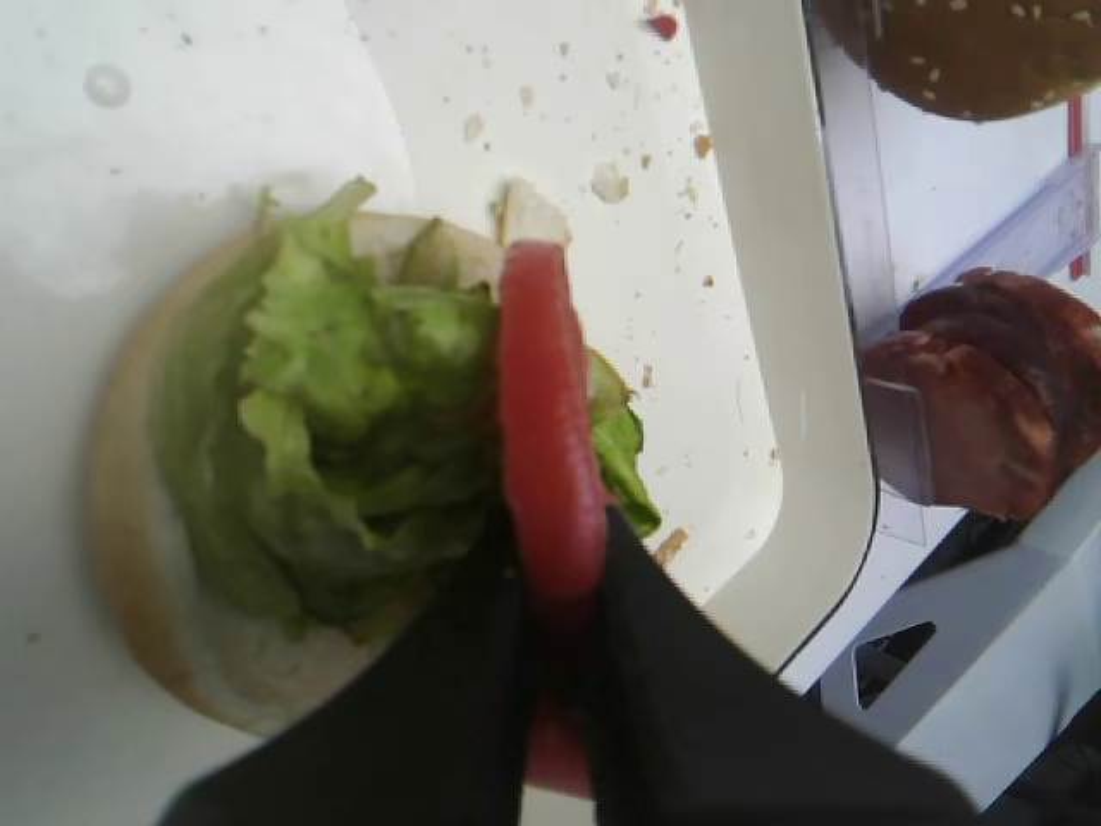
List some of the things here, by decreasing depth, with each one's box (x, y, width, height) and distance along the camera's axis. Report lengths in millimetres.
- sesame burger bun: [815, 0, 286, 120], 173 mm
- sesame burger bun: [89, 213, 413, 522], 133 mm
- white tray: [0, 0, 874, 826], 125 mm
- green lettuce: [150, 181, 509, 457], 111 mm

